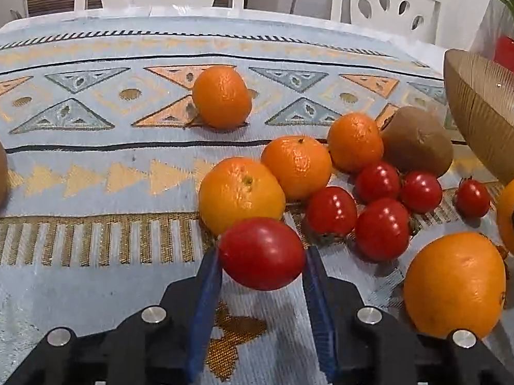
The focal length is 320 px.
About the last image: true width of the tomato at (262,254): 31 millimeters
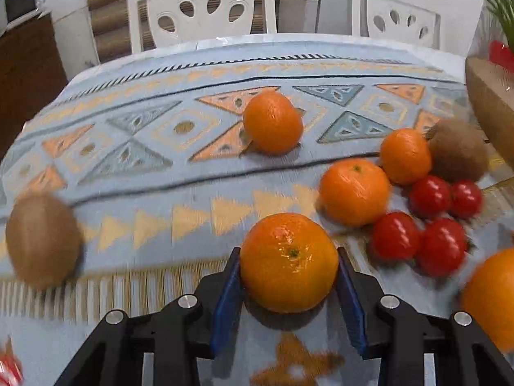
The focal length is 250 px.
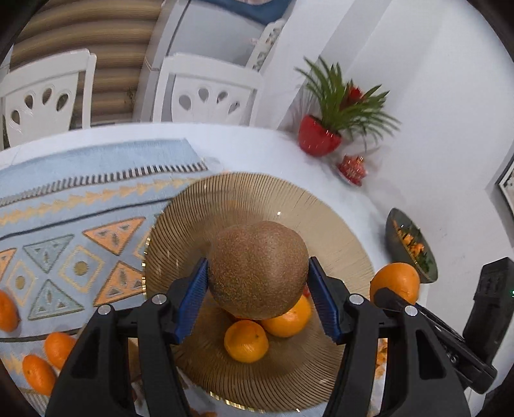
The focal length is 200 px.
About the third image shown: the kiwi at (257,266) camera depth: 87 millimeters
